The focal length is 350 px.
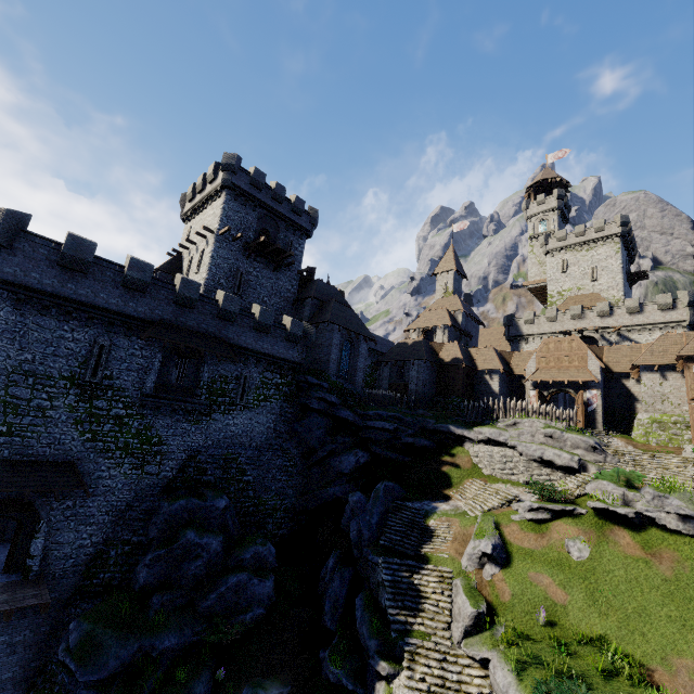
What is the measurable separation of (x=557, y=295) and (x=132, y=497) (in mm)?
60307

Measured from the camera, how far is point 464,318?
47.6 m

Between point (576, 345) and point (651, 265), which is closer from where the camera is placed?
point (576, 345)

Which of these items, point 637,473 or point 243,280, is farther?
point 243,280

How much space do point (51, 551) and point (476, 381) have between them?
125ft

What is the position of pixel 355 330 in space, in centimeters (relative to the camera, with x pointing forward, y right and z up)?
(3494, 82, 169)

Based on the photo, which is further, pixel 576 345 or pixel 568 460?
pixel 576 345

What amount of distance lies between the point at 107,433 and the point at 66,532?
524 cm

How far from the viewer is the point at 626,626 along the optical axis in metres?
14.5

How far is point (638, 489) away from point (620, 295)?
4114cm

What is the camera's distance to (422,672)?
1465 centimetres

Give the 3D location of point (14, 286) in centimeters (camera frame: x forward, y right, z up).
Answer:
(1738, -1664, 301)

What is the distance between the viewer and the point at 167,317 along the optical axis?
73.3ft

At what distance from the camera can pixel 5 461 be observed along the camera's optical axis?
16.9m

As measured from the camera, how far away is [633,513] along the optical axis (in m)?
17.9

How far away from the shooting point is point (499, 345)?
202 ft

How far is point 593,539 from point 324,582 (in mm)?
15698

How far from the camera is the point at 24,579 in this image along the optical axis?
16.9m

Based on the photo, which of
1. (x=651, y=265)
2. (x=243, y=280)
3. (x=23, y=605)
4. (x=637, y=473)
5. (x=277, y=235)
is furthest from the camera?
(x=651, y=265)

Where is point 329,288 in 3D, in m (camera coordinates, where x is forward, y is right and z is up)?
(38.94, -2.01, 6.51)

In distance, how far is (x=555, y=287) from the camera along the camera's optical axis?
55781 mm

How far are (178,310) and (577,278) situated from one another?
56.9 m

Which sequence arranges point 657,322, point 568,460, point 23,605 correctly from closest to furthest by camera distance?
1. point 23,605
2. point 568,460
3. point 657,322
